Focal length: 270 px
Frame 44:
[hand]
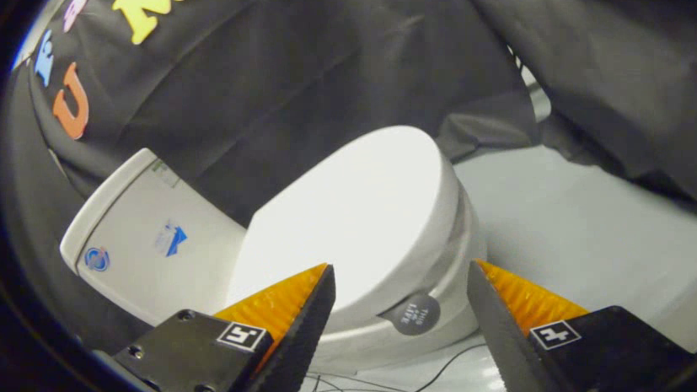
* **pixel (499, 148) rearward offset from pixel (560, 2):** 69.0 cm
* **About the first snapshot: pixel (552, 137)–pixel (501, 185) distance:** 28.7 cm
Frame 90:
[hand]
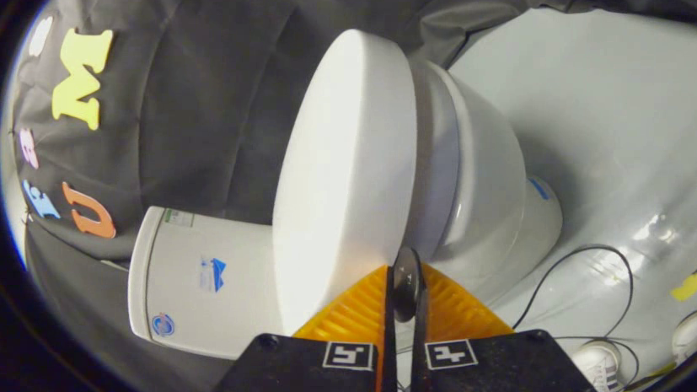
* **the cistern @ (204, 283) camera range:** 42.4 cm
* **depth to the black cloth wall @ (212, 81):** 75.2 cm
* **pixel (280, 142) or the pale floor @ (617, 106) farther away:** Pixel (280, 142)
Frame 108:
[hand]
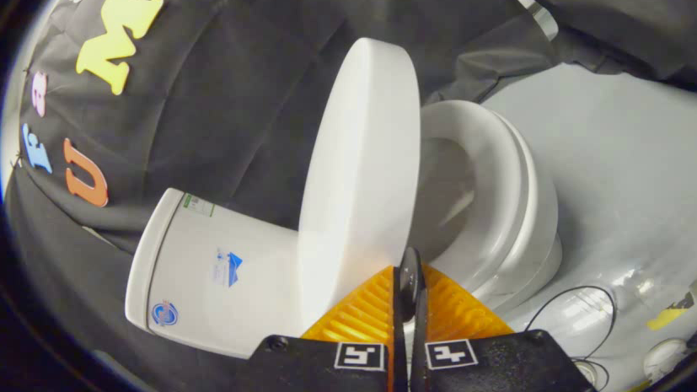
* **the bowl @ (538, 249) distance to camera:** 22.2 cm
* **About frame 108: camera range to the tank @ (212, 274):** 42.5 cm
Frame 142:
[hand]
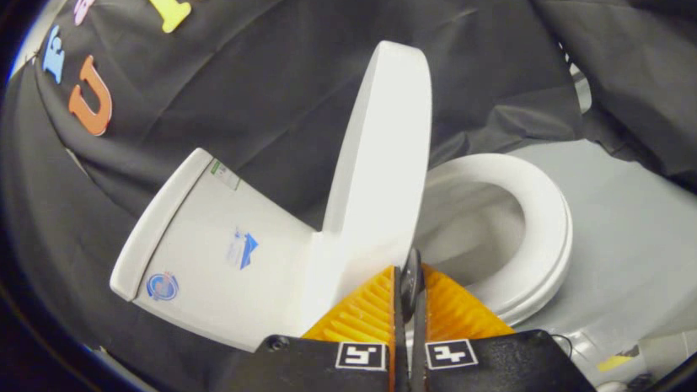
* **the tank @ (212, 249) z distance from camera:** 39.3 cm
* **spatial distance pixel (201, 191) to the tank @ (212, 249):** 12.2 cm
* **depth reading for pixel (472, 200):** 43.7 cm
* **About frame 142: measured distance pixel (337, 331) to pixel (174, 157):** 116.2 cm
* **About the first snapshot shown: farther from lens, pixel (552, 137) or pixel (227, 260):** Pixel (552, 137)
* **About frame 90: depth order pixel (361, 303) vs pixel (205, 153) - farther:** Pixel (205, 153)
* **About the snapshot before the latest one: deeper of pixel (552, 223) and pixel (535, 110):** Pixel (535, 110)
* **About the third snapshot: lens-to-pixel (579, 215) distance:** 46.8 cm
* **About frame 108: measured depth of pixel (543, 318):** 43.8 cm
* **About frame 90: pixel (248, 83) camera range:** 80.8 cm
